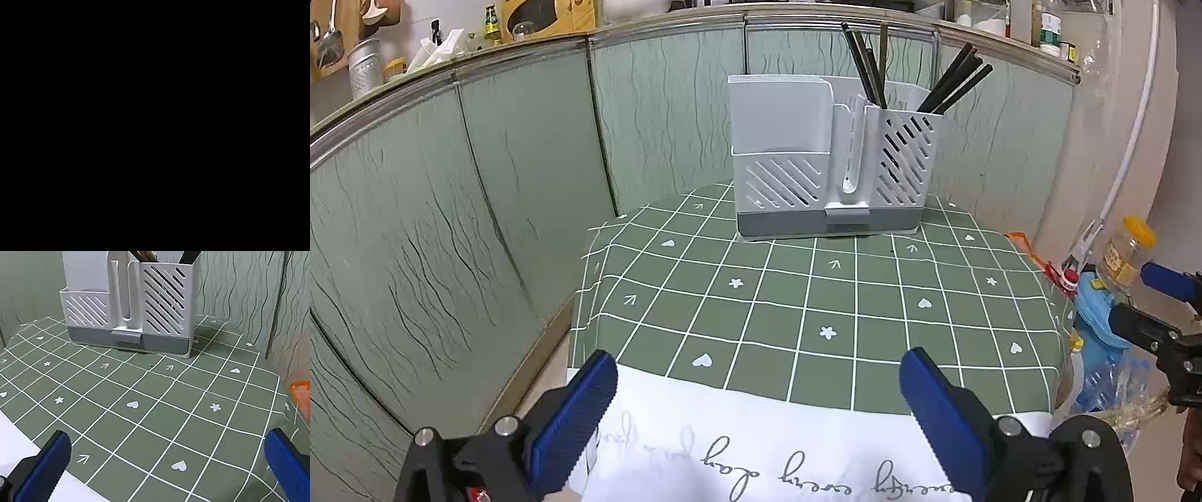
Of the two, pixel (180, 417) and pixel (134, 346), which one is farther back?
Answer: pixel (134, 346)
How far is pixel (100, 423) from where the picture was taken (centimetres)? Just the number.
Answer: 29.5
What is the distance between the camera and pixel (200, 431) (centimetres)? Just the number.
Answer: 28.2
Find the depth of the green checked tablecloth seen at (152, 399). Measure in centimetres. Just the number.
Answer: 32.7
I'd like to know which is nearer the camera: pixel (125, 259) or pixel (254, 428).
Answer: pixel (254, 428)
Estimate the true distance between the green checked tablecloth seen at (152, 399) and pixel (215, 478). Measure in centimetres. Just the number.
Answer: 14.1
Is pixel (215, 478) more than 10 cm from where the picture was taken? (Y/N)
Answer: Y.
